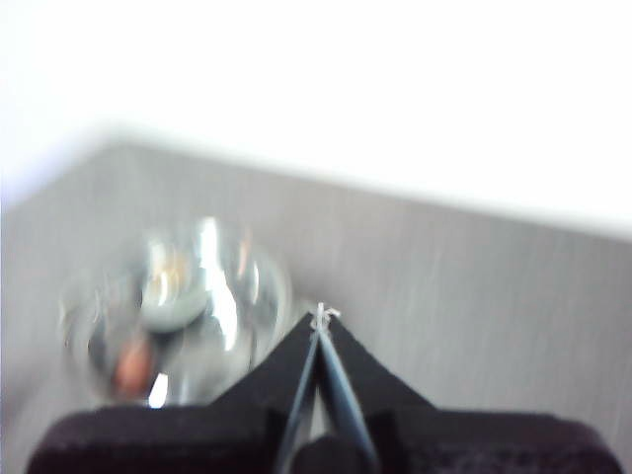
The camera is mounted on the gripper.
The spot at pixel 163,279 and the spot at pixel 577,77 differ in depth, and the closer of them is the spot at pixel 163,279.
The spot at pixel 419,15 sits 68.5 centimeters from the camera.
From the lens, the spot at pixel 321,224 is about 76.5 centimeters away.
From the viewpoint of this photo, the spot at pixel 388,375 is 9.0 centimeters away.
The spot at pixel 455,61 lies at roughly 70.5 centimeters from the camera.
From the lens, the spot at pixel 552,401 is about 52.1 centimeters away.
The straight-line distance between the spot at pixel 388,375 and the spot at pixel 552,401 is 52.5 centimeters.
